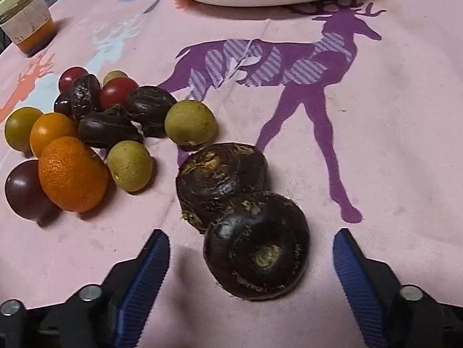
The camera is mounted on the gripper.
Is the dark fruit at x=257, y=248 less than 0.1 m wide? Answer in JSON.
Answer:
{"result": true}
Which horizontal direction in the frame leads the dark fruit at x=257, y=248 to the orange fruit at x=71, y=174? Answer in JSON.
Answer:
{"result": "left"}
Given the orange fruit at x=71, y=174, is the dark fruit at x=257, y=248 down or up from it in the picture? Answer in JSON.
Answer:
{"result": "down"}
